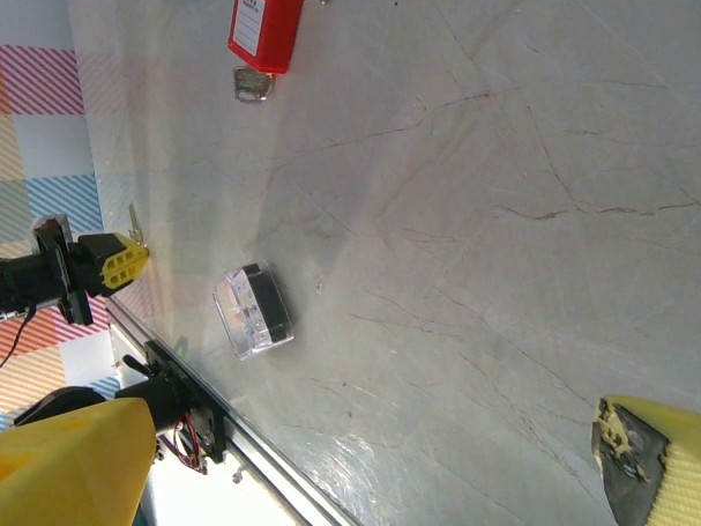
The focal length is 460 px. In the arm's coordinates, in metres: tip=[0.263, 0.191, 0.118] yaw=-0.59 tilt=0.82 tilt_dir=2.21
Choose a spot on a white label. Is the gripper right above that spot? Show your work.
White label: at (250, 10)
Spot straight below the gripper: (580, 297)
Offset right in the image: about -0.180 m
Offset up in the image: about 0.132 m
Image right, in the arm's axes = (cos(yaw), sin(yaw)) = (cos(-0.59), sin(-0.59)) = (0.831, -0.556)
Image up, in the arm's axes = (-sin(yaw), cos(yaw)) = (0.556, 0.831)
Move = offset right * image right + offset up * image up = -0.180 * (0.831, -0.556) + 0.132 * (0.556, 0.831) = (-0.076, 0.210) m
Goal = tip + move = (0.263, 0.191) + (-0.076, 0.210) = (0.187, 0.401) m
Length of the move = sqrt((-0.076)^2 + 0.210^2) = 0.223 m
Lined up (within 0.02 m)? 0.223 >= 0.02, so no
